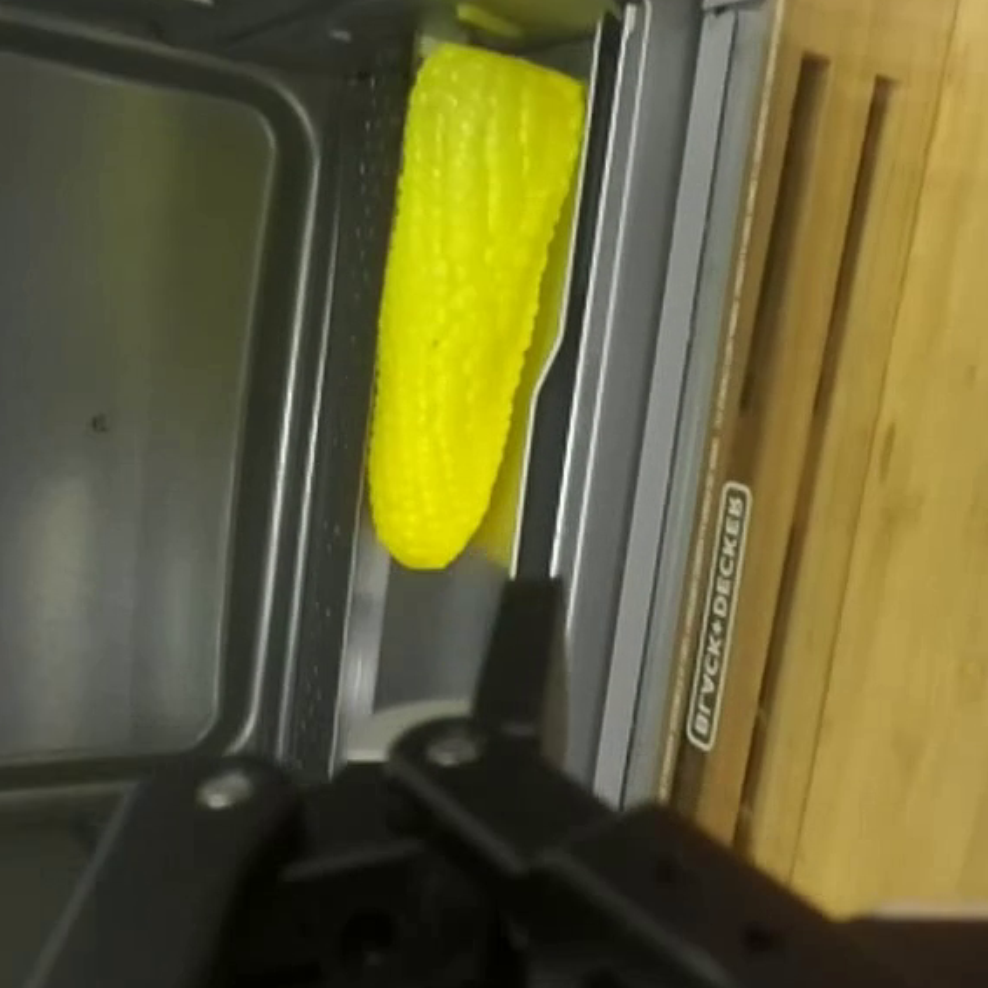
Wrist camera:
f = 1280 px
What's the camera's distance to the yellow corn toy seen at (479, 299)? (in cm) 36.4 centimeters.
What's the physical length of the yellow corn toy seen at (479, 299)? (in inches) 6.2 inches.
